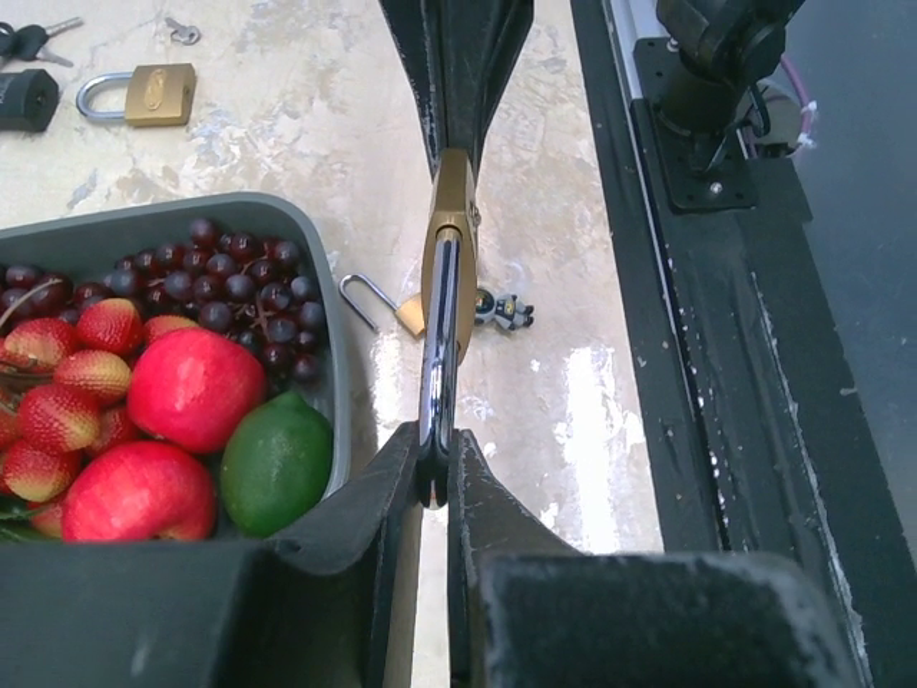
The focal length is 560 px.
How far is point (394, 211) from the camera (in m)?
0.461
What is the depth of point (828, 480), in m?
0.362
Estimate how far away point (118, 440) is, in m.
0.346
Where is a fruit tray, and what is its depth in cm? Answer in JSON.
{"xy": [78, 247], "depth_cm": 39.4}
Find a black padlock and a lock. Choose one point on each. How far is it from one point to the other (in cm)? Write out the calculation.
Black padlock: at (30, 93), depth ≈ 48.1 cm
Lock: at (161, 89), depth ≈ 49.6 cm
Offset across the image ≈ 10.5 cm
Depth offset = 49.6 - 48.1 = 1.5 cm
Total distance = sqrt(offset across the image^2 + depth offset^2) = sqrt(10.5^2 + 1.5^2) = 10.6 cm
